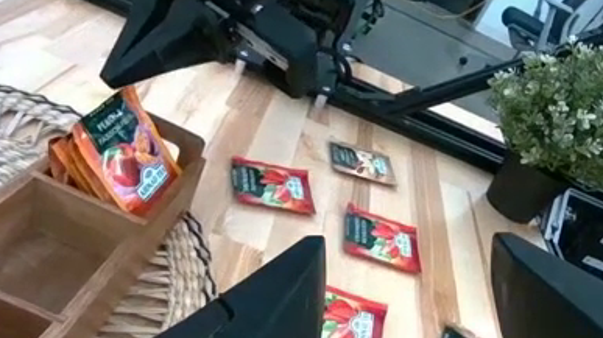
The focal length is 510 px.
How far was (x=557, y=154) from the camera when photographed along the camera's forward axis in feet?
1.636

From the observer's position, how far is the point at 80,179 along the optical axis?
0.311 meters

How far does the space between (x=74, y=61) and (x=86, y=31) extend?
0.071 metres

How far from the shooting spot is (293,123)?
585 millimetres

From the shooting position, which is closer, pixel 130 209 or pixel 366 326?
pixel 130 209

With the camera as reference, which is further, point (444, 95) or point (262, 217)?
point (444, 95)

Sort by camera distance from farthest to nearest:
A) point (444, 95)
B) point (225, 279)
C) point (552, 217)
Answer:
1. point (444, 95)
2. point (552, 217)
3. point (225, 279)

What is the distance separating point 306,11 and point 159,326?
0.392 meters

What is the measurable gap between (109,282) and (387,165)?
36.7 cm

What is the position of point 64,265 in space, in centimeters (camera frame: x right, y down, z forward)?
(-14.0, 5.8, 32.1)

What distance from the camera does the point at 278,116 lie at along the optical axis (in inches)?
23.01

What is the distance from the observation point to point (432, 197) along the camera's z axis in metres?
0.568

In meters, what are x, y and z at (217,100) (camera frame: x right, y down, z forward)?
(-0.089, -0.074, 0.563)

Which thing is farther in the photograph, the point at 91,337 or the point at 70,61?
the point at 70,61

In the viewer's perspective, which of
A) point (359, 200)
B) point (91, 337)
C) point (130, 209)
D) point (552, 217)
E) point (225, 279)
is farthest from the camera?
point (552, 217)

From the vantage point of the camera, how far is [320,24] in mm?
592

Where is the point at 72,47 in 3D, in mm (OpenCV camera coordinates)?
(-229, -123, 543)

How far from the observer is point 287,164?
515 millimetres

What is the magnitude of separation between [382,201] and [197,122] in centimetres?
20.3

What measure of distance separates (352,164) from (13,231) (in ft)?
1.094

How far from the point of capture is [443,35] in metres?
3.994

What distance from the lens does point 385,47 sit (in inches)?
131.36

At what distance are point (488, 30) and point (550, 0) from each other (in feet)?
1.847
